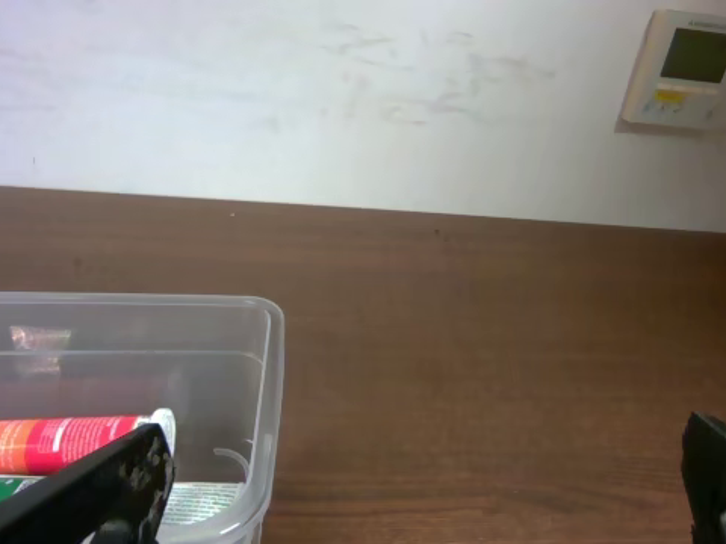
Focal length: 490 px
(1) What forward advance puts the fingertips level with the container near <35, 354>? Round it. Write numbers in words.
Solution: fifteen centimetres
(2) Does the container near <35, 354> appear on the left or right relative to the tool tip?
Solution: left
